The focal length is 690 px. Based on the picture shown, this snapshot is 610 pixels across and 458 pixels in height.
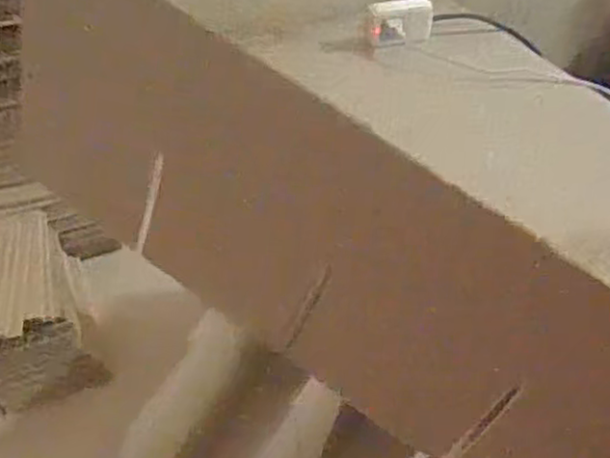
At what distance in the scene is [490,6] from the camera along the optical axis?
118.1cm

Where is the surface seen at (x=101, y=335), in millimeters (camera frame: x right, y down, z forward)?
(-178, 93, 600)

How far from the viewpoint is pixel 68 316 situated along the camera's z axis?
1.782 feet

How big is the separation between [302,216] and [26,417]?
0.351 metres

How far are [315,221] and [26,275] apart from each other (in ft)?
1.104

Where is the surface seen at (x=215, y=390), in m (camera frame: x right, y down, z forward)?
(-0.052, 0.094, 0.394)

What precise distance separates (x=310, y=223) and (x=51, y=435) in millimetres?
334

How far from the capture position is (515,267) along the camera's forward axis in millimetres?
255

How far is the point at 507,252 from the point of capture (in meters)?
0.253

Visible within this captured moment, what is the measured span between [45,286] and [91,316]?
70 mm

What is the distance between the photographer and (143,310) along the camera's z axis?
25.10 inches

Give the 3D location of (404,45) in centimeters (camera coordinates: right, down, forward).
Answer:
(13.9, -25.5, 97.3)

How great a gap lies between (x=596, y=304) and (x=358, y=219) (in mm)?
99

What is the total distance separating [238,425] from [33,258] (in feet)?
0.863

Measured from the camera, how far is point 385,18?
3.169 ft

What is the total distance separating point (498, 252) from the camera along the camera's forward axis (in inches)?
10.06

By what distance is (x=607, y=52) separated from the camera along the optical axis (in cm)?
134.2

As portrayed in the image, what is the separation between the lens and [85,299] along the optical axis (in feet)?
2.030
